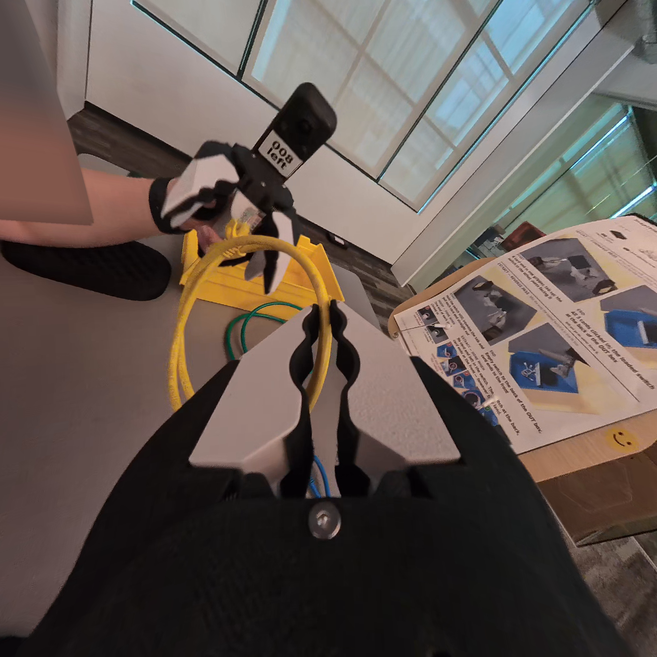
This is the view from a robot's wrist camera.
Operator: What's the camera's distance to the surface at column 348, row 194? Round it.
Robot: 3.0 meters
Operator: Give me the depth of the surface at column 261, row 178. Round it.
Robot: 0.3 meters
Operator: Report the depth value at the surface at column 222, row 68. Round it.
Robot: 2.1 meters
